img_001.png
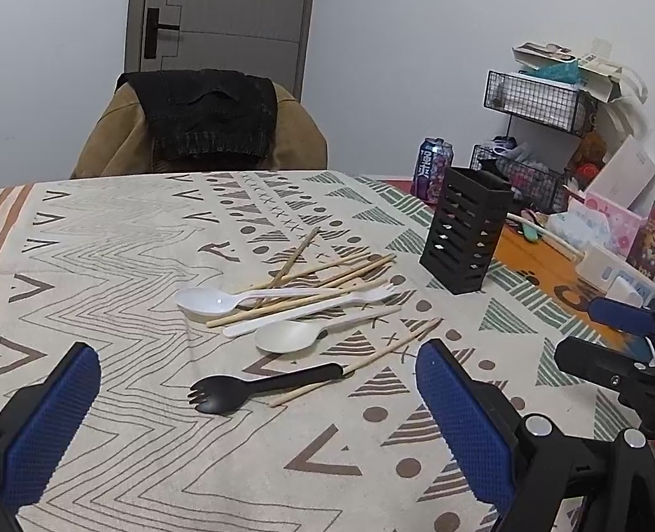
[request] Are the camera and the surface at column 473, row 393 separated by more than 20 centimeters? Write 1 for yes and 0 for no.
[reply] 0
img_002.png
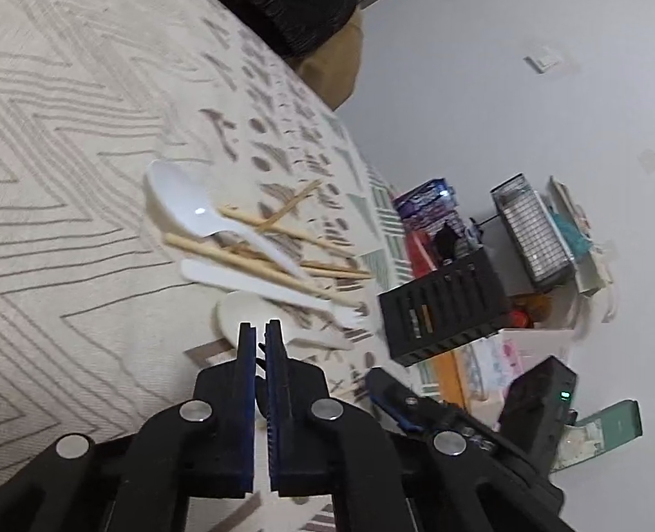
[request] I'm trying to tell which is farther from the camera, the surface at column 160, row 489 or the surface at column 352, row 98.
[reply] surface at column 352, row 98
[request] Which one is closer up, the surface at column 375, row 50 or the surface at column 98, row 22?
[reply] surface at column 98, row 22
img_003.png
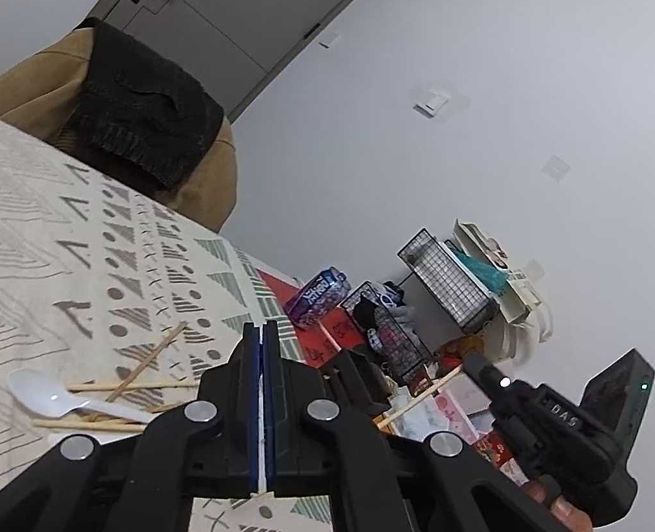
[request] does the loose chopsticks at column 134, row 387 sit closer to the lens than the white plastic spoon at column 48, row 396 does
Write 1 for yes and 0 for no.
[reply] 0
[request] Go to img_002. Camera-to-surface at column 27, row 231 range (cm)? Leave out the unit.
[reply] 11.4
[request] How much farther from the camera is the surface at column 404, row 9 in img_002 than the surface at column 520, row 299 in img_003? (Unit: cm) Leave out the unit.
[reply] 64.1
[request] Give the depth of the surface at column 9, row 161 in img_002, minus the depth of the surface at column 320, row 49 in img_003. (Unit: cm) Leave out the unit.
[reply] -155.0
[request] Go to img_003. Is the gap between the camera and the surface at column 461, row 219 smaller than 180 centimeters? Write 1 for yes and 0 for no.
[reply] 1
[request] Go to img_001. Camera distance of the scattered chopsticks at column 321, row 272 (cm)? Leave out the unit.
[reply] 41.4
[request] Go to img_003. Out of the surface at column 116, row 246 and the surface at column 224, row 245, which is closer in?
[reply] surface at column 116, row 246
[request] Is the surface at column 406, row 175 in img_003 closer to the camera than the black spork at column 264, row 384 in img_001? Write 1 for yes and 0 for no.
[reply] 0
